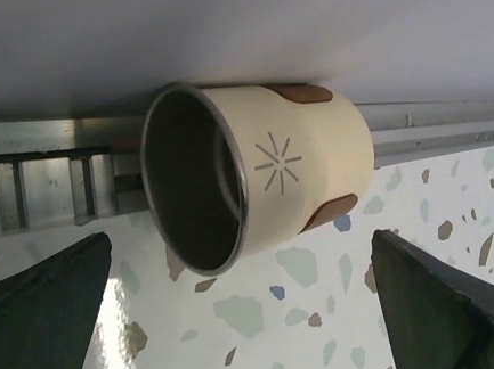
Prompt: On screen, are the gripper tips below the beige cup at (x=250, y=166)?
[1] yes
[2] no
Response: 1

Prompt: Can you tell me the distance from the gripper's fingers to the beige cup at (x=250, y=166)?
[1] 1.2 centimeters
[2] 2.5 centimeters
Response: 2

